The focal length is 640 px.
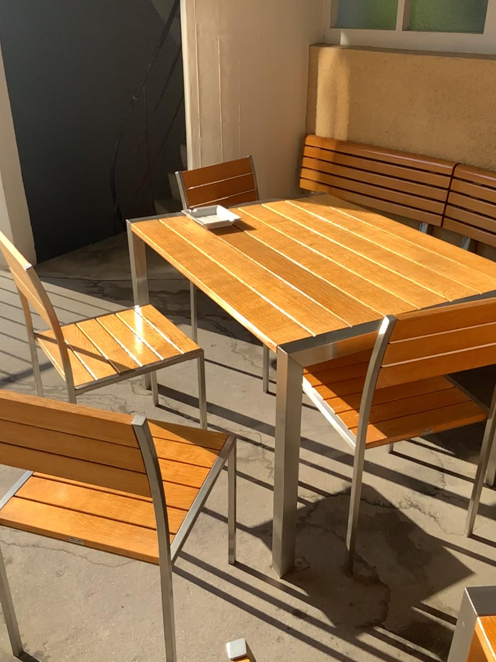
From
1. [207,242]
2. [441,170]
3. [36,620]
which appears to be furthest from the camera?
[441,170]

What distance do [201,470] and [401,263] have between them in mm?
936

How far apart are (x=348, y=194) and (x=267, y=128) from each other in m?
0.60

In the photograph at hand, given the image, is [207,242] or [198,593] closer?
[198,593]

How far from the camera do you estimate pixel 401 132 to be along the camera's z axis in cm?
328

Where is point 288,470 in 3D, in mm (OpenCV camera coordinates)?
(129, 445, 2035)

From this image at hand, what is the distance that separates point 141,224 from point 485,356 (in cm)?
133

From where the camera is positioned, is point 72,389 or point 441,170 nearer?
point 72,389

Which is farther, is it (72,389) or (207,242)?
(207,242)

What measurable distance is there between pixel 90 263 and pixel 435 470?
272 cm

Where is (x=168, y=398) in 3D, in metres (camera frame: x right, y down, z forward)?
(-0.34, 0.29, 2.72)

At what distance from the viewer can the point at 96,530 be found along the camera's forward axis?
4.57ft

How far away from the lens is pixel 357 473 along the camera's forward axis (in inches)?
67.8

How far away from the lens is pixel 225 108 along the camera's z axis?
137 inches

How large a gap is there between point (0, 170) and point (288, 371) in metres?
2.60

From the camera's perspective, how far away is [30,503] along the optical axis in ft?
4.77

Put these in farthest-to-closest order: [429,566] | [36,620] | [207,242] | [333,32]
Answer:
[333,32] > [207,242] > [429,566] > [36,620]

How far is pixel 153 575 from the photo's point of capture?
1.86 meters

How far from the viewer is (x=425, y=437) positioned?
248 centimetres

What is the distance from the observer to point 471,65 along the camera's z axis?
2.91m

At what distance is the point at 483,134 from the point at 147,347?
1871 millimetres

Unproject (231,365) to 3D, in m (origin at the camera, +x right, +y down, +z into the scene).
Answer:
(-0.08, 0.16, 2.98)

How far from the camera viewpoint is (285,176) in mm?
3834
